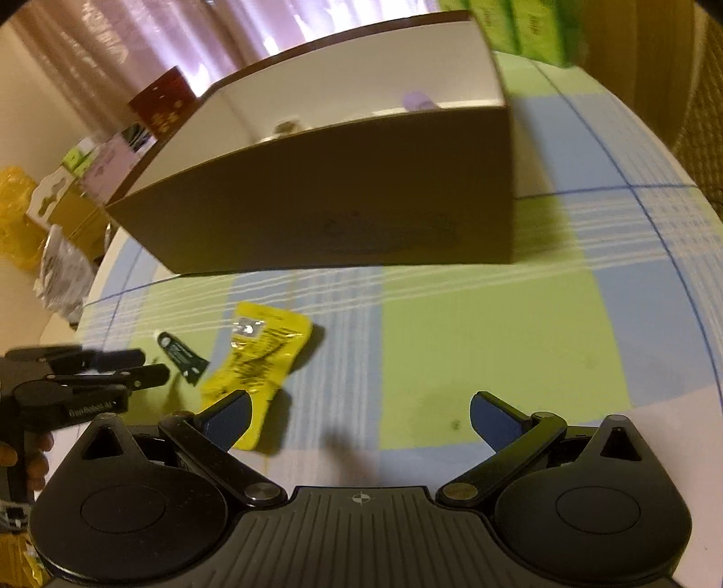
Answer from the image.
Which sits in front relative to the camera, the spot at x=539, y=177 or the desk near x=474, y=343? The desk near x=474, y=343
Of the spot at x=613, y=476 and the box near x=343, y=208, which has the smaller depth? The spot at x=613, y=476
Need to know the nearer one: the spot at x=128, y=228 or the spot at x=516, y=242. The spot at x=516, y=242
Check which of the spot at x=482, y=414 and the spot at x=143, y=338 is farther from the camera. The spot at x=143, y=338
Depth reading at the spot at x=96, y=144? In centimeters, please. 95.8 cm
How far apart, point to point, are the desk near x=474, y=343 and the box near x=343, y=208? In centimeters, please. 11.4 cm
